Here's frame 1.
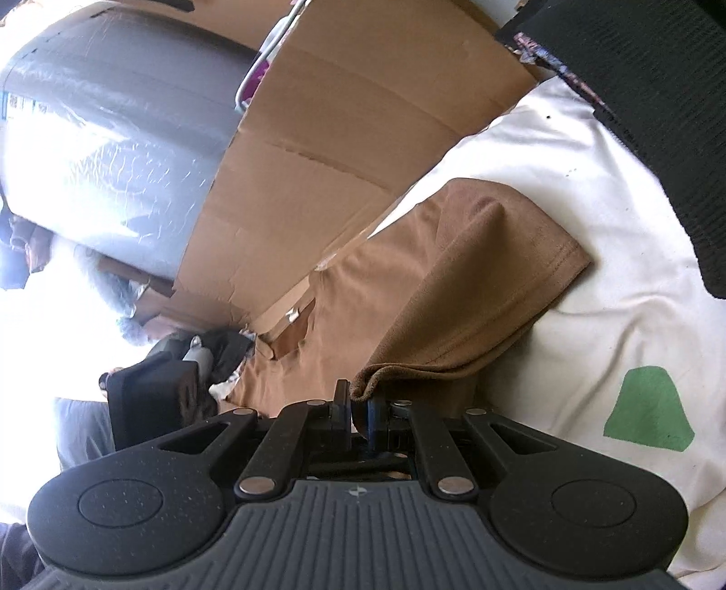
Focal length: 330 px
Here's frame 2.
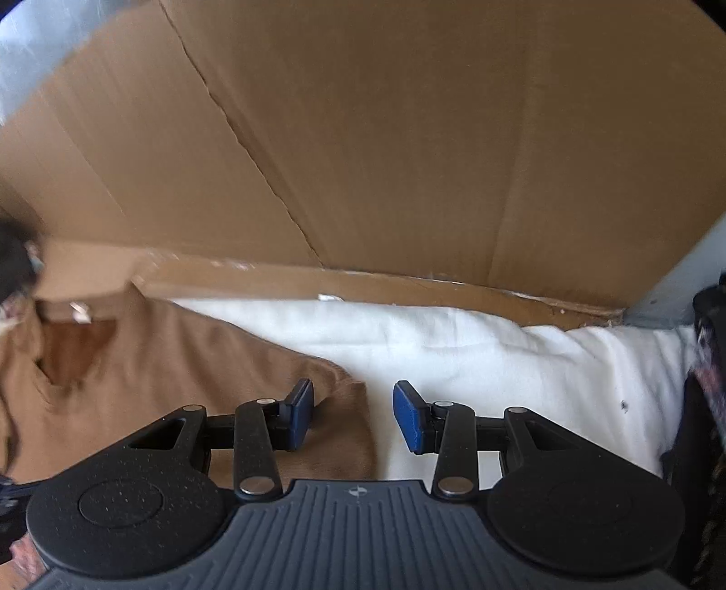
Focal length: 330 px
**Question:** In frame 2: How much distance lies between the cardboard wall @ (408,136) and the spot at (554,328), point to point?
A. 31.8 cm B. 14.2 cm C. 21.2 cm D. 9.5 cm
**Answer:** B

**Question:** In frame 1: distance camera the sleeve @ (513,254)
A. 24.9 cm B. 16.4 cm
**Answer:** B

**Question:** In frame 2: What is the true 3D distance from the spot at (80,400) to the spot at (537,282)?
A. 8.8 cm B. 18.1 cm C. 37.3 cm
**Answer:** C

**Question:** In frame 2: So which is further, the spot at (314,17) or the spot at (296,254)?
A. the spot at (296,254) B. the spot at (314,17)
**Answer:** A

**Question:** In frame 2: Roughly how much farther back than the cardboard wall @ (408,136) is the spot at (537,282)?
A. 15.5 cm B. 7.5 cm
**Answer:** B

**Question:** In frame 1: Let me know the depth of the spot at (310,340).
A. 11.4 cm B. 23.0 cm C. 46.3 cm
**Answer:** C

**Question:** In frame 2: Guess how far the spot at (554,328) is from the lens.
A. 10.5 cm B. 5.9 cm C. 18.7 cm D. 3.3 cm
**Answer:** C

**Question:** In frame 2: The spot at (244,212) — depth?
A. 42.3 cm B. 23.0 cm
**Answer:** B

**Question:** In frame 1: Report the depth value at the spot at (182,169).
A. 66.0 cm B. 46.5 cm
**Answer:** B

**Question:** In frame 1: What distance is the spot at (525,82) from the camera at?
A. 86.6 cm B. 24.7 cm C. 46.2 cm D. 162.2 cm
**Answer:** B

